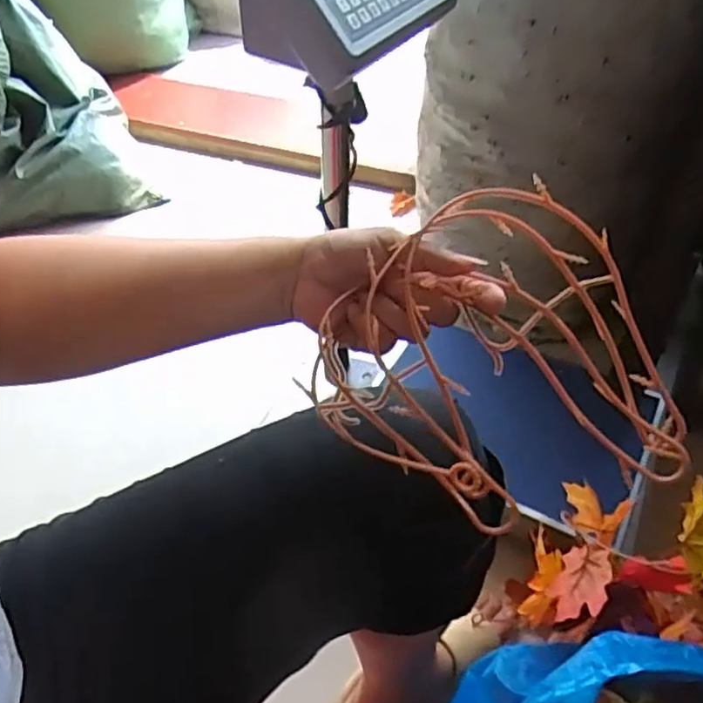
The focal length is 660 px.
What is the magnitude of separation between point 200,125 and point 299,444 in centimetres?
187.3

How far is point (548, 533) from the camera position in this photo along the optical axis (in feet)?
2.924

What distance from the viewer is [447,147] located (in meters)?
1.116

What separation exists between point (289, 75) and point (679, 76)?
4.272 feet

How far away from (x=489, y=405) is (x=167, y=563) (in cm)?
59.5

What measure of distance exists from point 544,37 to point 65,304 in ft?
2.489

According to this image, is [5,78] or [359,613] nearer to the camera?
[359,613]

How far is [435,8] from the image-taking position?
0.730m

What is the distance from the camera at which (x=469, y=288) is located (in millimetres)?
424

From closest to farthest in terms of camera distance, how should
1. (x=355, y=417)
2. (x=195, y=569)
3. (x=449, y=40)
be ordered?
(x=355, y=417), (x=195, y=569), (x=449, y=40)

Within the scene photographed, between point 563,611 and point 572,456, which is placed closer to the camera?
point 563,611

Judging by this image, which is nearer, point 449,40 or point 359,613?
point 359,613

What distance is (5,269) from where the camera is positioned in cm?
40.4

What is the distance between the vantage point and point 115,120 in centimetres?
169.8

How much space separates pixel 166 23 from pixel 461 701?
225.6cm

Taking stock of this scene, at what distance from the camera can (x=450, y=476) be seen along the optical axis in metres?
0.366

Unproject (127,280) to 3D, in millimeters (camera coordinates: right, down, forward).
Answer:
(-145, -45, 421)

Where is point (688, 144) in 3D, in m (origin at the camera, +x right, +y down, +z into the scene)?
(0.464, -0.286, 0.948)

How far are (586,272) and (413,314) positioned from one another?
0.115 m

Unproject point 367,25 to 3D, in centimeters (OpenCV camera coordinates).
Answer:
(1.4, -32.4, 66.4)

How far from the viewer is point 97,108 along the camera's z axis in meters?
1.676

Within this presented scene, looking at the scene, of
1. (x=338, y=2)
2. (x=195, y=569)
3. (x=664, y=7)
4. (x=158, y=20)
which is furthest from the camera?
(x=158, y=20)

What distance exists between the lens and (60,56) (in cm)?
177.9
